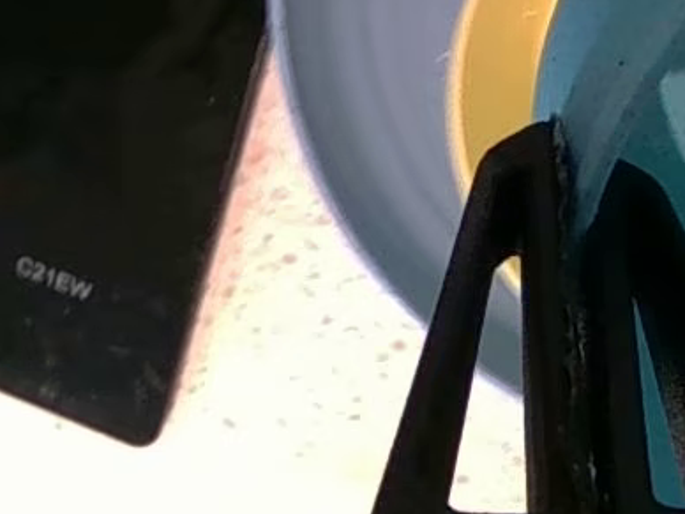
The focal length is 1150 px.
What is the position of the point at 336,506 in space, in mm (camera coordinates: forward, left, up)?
(317, 0, -67)

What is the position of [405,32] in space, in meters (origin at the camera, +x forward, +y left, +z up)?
(0.237, -0.014, 0.046)

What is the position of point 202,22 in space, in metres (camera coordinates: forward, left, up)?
(0.260, 0.030, 0.052)

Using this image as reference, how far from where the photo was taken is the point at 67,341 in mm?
309

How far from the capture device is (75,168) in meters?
0.285

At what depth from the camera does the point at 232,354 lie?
0.304m

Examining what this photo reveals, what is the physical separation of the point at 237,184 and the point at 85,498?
112 mm

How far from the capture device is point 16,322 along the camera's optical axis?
1.018 feet

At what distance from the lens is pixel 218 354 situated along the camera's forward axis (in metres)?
0.305

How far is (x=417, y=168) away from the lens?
0.246 meters

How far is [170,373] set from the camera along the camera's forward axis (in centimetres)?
30.5

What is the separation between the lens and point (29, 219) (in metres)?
0.295

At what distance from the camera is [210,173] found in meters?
0.277
